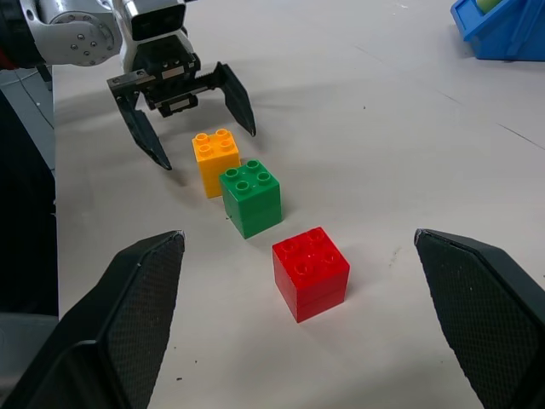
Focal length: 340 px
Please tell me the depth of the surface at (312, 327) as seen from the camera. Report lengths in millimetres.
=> 188
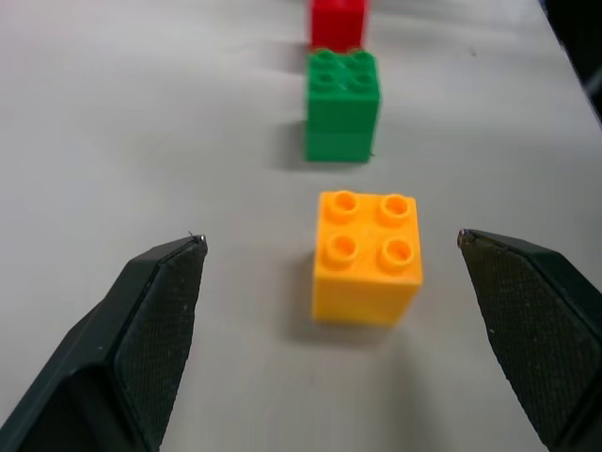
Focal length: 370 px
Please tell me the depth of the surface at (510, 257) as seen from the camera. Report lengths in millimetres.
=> 78
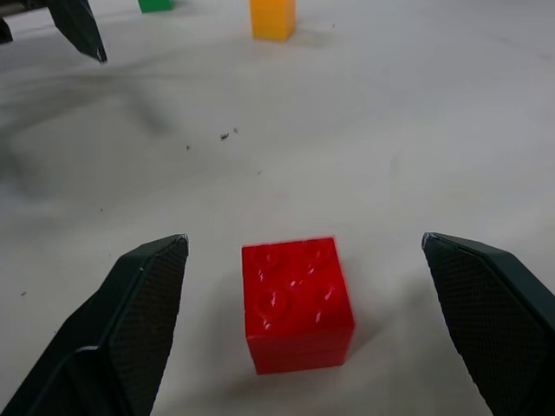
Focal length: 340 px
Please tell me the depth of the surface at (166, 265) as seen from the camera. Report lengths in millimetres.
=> 83
